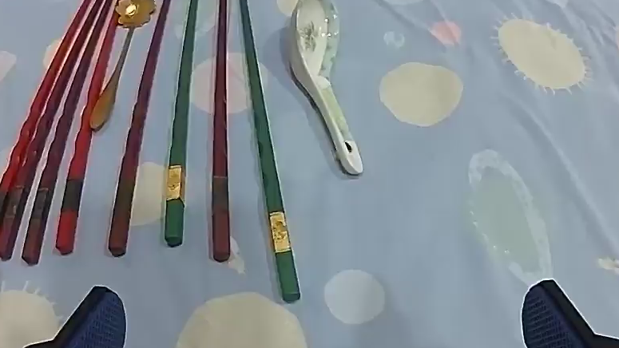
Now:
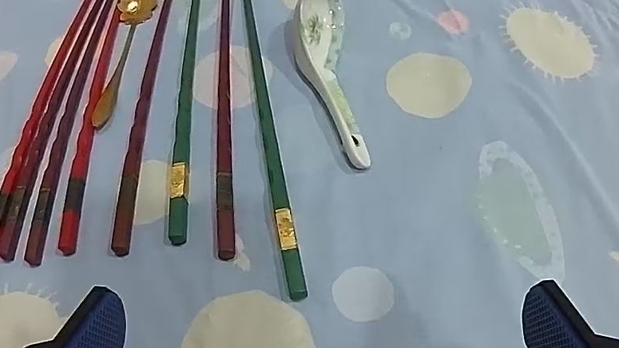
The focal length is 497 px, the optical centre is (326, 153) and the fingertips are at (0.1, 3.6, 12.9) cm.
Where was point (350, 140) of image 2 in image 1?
[343, 146]
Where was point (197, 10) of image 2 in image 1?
[195, 15]
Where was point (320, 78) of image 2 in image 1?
[315, 85]
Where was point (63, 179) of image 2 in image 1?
[61, 180]
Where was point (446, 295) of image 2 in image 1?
[435, 299]
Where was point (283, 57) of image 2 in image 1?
[279, 63]
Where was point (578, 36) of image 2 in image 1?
[570, 48]
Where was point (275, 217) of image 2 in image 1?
[269, 220]
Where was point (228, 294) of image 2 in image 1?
[223, 295]
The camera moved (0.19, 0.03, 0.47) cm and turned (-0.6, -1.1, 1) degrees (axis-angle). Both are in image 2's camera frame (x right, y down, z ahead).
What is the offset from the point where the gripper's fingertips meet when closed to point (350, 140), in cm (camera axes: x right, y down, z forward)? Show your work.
In image 1: (343, 146)
Lens distortion: small
With the camera's turn undone = (343, 146) rotated by (0.6, 1.1, -1) degrees = (352, 140)
Disparity in x = 352 - 350 = 2 px, too small to triangulate
Estimated depth ~ 23.2 cm
Right of the camera = (x - centre x) * depth / focal length = (350 - 326) * 23.2 / 497 = 1.1 cm
Down from the camera = (y - centre y) * depth / focal length = (140 - 153) * 23.2 / 497 = -0.6 cm
From the fingertips = (right, down, depth) - fingertips = (1.1, -0.6, 23.2) - (0.1, 3.6, 12.9) = (1.0, -4.2, 10.3) cm
Between the fingers? no
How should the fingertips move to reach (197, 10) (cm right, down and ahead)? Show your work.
In image 1: (195, 15)
Lens distortion: small
With the camera's turn undone = (195, 15) rotated by (0.6, 1.1, -1) degrees = (202, 12)
Disparity in x = 202 - 197 = 5 px, too small to triangulate
Estimated depth ~ 30.1 cm
Right of the camera ~ -8.2 cm
Down from the camera ~ -9.1 cm
From the fingertips = (right, down, depth) - fingertips = (-8.2, -9.1, 30.1) - (0.1, 3.6, 12.9) = (-8.3, -12.7, 17.2) cm
Between the fingers? no
